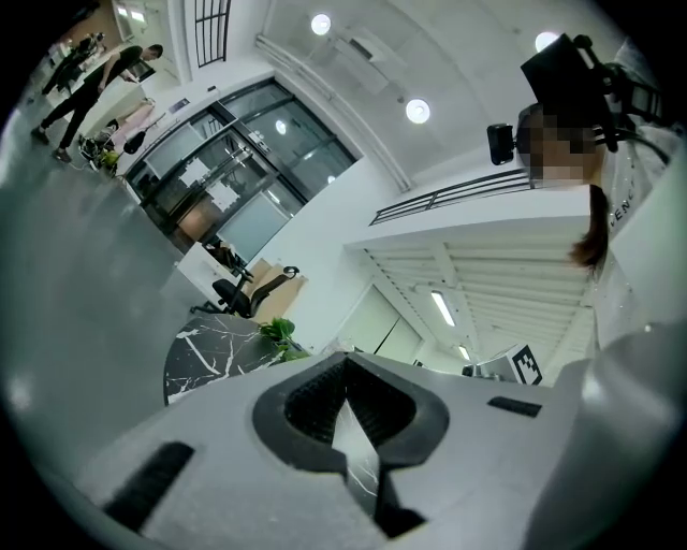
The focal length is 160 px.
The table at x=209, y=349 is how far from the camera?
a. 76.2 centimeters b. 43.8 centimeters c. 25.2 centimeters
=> c
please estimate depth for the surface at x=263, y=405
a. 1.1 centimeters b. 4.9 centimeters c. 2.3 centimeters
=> b
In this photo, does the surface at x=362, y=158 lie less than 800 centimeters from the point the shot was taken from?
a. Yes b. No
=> a
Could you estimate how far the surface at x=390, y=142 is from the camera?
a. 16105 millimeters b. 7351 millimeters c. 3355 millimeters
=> c
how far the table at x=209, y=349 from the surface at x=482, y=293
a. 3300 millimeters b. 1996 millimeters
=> a
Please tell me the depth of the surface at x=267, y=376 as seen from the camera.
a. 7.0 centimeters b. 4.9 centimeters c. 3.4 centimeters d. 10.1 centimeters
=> a
